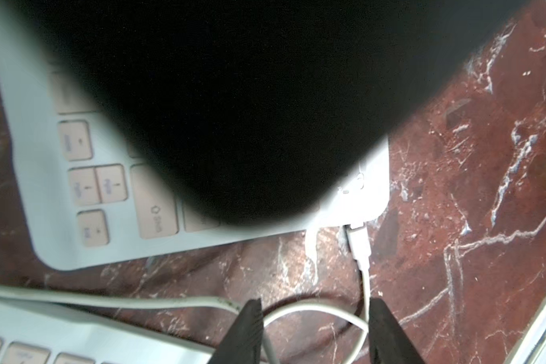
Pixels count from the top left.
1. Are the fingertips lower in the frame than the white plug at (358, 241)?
Yes.
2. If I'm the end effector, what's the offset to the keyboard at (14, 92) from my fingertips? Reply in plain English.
Your fingertips get to the keyboard at (14, 92) if you move the hand 10.9 cm to the left, 6.4 cm up and 3.5 cm forward.
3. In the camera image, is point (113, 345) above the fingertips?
No.
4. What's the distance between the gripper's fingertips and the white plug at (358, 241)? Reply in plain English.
The Euclidean distance from the gripper fingertips to the white plug at (358, 241) is 5.2 cm.
